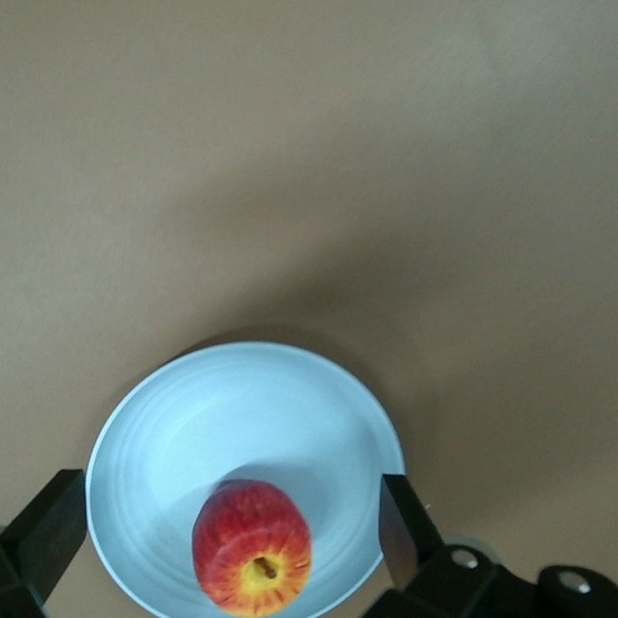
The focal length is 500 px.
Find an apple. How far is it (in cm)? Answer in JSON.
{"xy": [251, 547], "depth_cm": 27.2}
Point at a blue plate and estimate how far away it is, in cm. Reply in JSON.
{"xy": [186, 426], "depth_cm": 32.0}
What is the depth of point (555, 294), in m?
0.333
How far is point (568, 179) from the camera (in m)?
0.320
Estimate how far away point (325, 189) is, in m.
0.308
